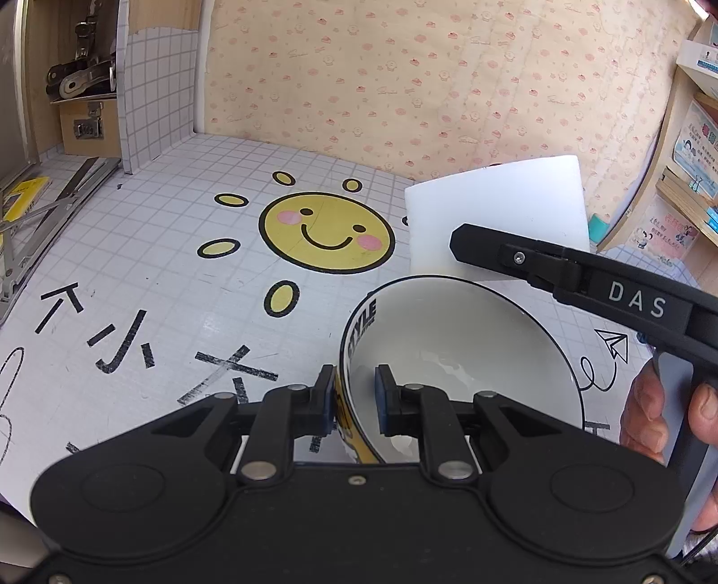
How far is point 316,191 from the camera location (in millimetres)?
326

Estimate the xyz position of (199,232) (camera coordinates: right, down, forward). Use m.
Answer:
(-0.126, -0.050, 0.245)

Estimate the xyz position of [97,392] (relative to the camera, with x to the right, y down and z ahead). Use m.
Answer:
(-0.142, 0.054, 0.137)

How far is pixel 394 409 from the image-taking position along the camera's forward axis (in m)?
0.10

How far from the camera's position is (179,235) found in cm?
23.7

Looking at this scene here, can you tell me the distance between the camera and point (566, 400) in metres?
0.13

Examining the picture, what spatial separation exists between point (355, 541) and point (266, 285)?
195mm

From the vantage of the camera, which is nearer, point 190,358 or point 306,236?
point 190,358

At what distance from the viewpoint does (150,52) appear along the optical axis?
226 millimetres

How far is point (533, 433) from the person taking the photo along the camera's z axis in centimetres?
7.6

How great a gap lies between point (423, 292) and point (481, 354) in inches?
1.88

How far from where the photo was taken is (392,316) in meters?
0.15

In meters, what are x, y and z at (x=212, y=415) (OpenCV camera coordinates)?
(-0.038, 0.032, 0.079)

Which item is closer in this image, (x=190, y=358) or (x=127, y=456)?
(x=127, y=456)

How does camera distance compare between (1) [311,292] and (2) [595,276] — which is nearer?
(2) [595,276]

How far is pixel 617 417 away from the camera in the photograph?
0.659 ft

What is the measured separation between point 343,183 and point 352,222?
0.08 m

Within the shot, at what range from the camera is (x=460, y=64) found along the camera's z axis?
0.29m

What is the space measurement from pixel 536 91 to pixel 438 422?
15.04 inches

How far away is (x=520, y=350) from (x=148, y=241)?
0.27 m

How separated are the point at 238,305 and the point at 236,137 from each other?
0.30 meters

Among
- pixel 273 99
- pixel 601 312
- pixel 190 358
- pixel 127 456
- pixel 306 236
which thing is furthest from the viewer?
pixel 273 99

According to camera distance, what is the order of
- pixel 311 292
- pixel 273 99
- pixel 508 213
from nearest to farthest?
pixel 508 213 < pixel 311 292 < pixel 273 99
